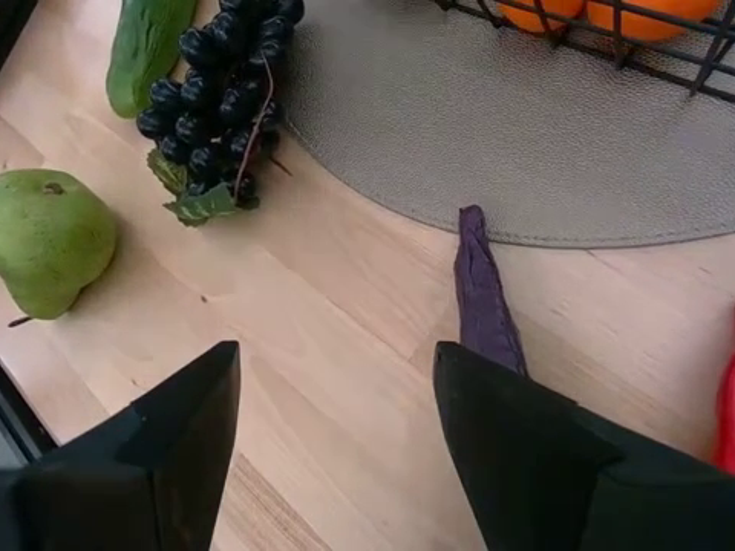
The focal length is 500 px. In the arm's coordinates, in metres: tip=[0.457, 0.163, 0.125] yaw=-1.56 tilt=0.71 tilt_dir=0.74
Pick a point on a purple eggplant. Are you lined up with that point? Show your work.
Purple eggplant: at (481, 299)
Spot straight below the gripper: (468, 355)
Offset right in the picture ≈ 0.011 m
Offset up in the picture ≈ 0.023 m
Picture right, in the arm's axes = (cos(yaw), sin(yaw)) = (cos(-1.56), sin(-1.56)) = (0.011, -1.000)
Picture up, in the arm's axes = (-sin(yaw), cos(yaw)) = (1.000, 0.011)
Move = offset right × picture right + offset up × picture up = 0.011 × (0.011, -1.000) + 0.023 × (1.000, 0.011) = (0.023, -0.011) m
Target = tip + move = (0.457, 0.163) + (0.023, -0.011) = (0.480, 0.152) m
Distance to move = √(0.023² + (-0.011)²) = 0.025 m
Lined up (within 0.02 m)? 0.025 ≥ 0.02, so no
